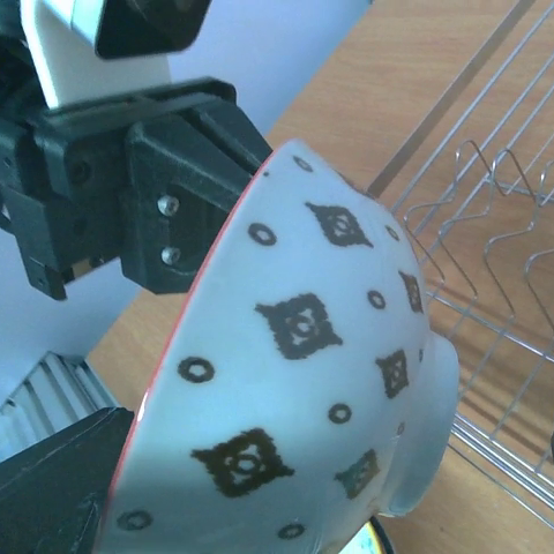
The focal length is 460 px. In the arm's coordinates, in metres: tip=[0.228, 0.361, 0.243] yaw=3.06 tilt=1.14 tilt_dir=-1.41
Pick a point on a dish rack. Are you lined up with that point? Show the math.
Dish rack: at (551, 189)
Spot straight below the gripper: (347, 434)
Offset right in the picture ≈ 0.072 m
Offset up in the picture ≈ 0.248 m
Picture right, in the arm's axes = (cos(yaw), sin(yaw)) = (cos(3.06), sin(3.06)) = (-0.997, 0.082)
Picture up, in the arm's axes = (-sin(yaw), cos(yaw)) = (-0.082, -0.997)
Move = offset right × picture right + offset up × picture up = 0.072 × (-0.997, 0.082) + 0.248 × (-0.082, -0.997) = (-0.092, -0.241) m
New position = tip + move = (0.228, 0.361) + (-0.092, -0.241) = (0.136, 0.120) m
Length of the move = √((-0.092)² + (-0.241)²) = 0.258 m
Lined up (within 0.02 m)? 0.258 ≥ 0.02, so no
